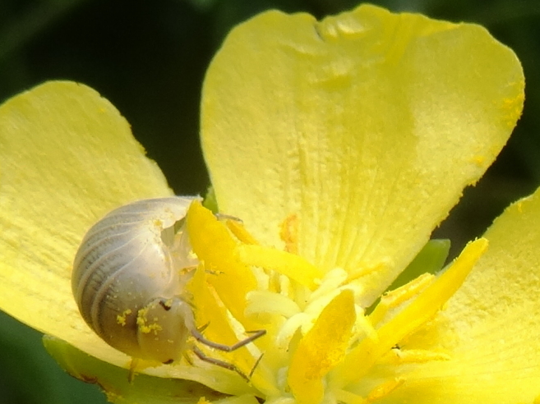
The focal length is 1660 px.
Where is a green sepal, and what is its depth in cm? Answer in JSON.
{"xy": [125, 382], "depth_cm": 9.1}
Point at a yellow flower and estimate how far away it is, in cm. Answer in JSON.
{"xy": [324, 346], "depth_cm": 8.8}
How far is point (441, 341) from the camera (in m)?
0.09
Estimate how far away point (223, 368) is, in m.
0.09
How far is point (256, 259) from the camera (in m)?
0.09
